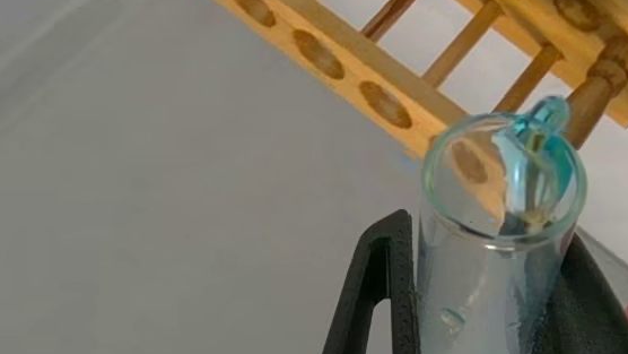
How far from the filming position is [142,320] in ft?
1.427

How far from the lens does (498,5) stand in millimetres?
296

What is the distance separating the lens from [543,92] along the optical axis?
0.350m

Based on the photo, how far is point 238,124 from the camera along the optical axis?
47.0 centimetres

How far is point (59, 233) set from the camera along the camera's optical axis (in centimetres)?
45.0

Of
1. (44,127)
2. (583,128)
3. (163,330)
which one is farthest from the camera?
(44,127)

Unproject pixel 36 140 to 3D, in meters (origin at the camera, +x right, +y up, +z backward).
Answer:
(-0.164, 0.020, -0.467)

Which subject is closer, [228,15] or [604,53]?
[604,53]

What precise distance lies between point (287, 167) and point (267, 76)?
6.1 centimetres

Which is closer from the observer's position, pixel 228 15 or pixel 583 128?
pixel 583 128

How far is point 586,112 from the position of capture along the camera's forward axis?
24.9 cm

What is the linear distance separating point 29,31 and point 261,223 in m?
0.187

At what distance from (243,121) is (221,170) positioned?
34 millimetres

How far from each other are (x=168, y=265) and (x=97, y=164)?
0.248 feet

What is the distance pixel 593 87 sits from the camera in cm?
25.3

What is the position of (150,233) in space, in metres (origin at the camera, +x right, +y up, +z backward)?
(-0.096, -0.035, -0.450)

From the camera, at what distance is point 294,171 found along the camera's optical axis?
461 millimetres
